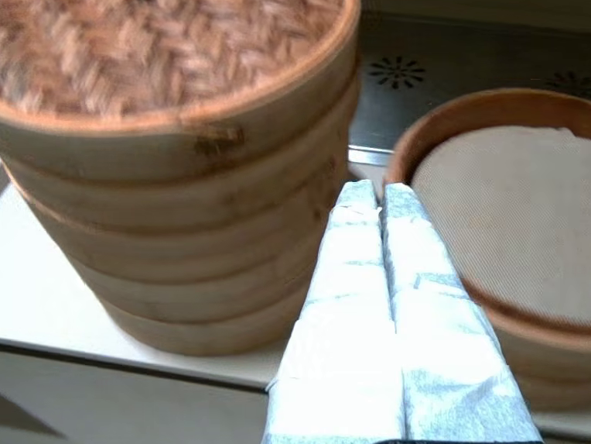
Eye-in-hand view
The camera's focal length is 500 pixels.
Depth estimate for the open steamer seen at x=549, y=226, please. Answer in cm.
38.6
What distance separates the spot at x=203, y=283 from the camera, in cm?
38.2
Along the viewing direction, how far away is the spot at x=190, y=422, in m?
0.643
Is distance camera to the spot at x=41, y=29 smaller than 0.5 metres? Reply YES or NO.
YES.
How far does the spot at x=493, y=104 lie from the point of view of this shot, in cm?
46.6
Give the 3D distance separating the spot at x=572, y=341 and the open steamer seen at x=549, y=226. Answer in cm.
9.8
